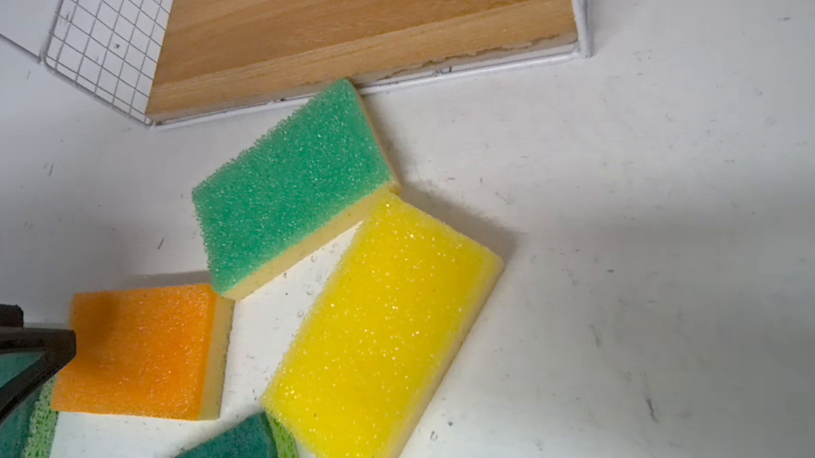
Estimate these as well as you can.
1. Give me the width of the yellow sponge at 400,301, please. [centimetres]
7.1
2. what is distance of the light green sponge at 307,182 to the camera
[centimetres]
26.6
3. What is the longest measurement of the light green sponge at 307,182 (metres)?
0.116
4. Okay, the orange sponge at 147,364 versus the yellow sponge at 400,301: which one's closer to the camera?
yellow sponge
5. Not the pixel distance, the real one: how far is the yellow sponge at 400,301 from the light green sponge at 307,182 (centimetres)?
8.7
